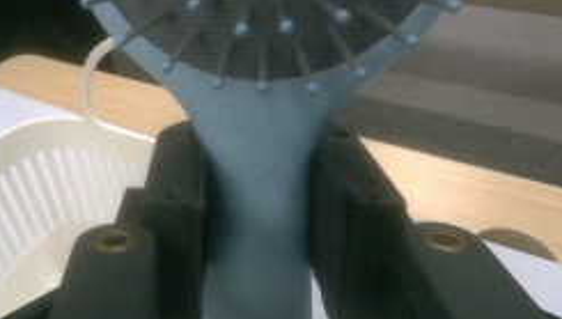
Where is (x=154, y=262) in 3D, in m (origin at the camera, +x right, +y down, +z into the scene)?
(-0.017, 0.014, 0.066)

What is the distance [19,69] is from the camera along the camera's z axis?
0.54m

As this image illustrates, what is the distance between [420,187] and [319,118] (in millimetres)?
331

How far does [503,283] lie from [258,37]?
0.05 metres

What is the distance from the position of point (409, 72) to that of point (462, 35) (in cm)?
40.1

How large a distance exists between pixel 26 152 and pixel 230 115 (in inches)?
8.17

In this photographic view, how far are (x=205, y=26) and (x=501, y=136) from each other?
1631 millimetres

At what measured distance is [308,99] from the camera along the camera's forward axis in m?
0.09

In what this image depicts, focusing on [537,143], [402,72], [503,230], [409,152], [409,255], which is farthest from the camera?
[402,72]

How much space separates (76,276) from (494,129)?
1676 millimetres

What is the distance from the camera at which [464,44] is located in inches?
80.13

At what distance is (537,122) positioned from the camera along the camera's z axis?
162.4 cm

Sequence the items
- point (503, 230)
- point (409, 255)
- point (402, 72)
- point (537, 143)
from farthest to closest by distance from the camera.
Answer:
point (402, 72) → point (537, 143) → point (503, 230) → point (409, 255)

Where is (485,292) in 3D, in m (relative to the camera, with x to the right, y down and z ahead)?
(0.024, 0.016, 0.064)

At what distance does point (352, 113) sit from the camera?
1.68 metres

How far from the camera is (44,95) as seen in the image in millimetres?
489

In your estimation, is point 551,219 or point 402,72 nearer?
point 551,219

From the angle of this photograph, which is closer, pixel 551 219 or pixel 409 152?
pixel 551 219

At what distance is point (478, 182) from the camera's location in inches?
16.10

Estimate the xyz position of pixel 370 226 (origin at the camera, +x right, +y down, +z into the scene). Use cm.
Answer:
(1.3, 1.0, 7.7)

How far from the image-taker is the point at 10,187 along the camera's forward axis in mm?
248

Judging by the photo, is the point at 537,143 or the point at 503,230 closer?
the point at 503,230

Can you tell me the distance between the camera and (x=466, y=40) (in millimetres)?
2069
